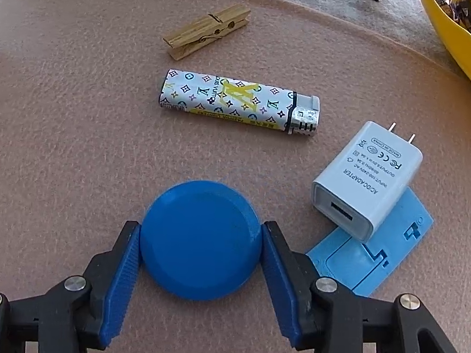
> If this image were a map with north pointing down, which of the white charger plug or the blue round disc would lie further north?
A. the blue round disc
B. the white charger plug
A
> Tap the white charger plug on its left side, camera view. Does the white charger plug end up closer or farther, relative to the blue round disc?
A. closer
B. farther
B
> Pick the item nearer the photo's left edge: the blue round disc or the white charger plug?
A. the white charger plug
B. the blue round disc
B
